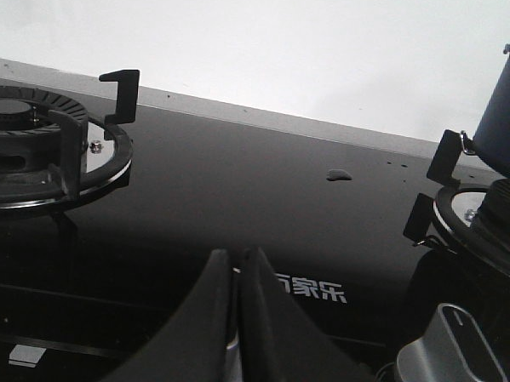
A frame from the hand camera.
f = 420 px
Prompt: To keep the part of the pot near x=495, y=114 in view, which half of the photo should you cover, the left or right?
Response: left

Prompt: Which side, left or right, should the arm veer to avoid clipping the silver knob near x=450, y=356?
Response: left

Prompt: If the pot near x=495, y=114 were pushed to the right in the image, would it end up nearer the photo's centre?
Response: no

